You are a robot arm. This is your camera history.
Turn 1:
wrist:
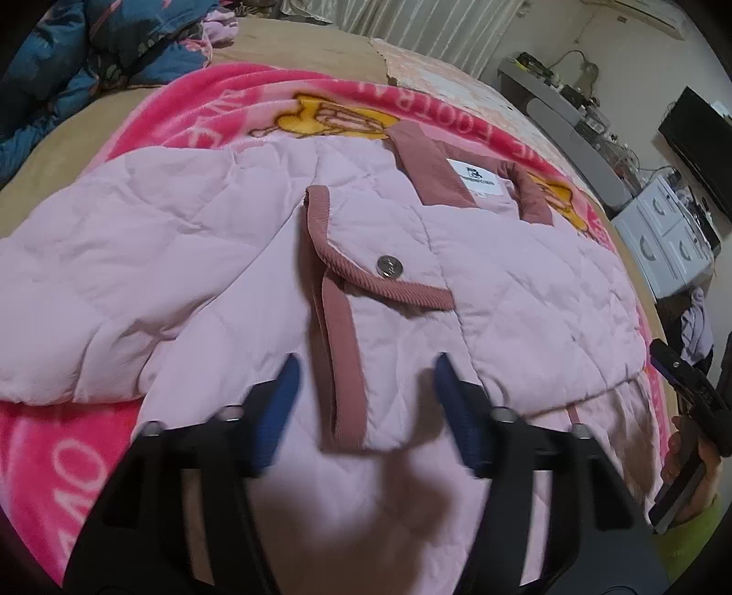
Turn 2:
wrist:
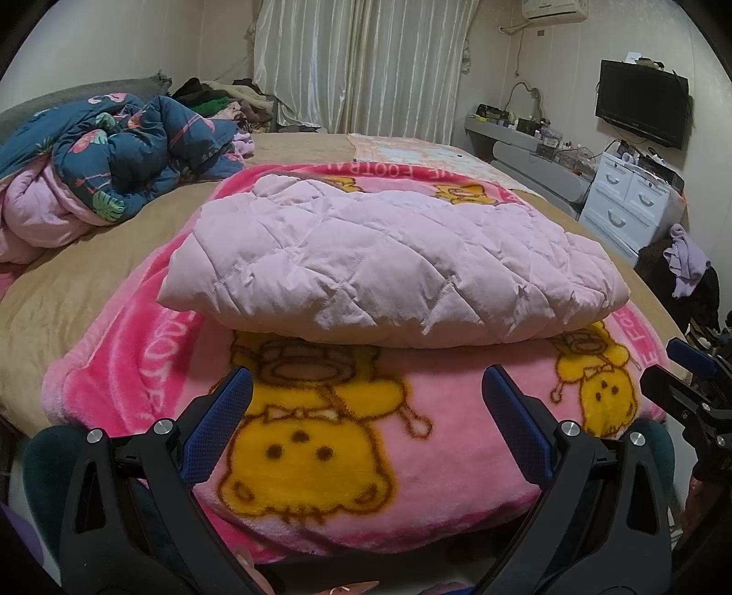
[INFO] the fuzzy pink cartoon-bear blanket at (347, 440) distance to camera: 0.22 meters
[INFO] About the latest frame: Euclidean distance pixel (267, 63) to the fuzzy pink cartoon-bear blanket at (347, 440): 3.08 meters
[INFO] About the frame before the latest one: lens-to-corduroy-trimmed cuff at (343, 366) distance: 0.11 meters
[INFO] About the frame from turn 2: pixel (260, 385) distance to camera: 0.24 meters
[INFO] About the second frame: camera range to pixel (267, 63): 1.96 meters
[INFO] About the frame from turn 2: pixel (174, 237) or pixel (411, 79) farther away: Pixel (411, 79)
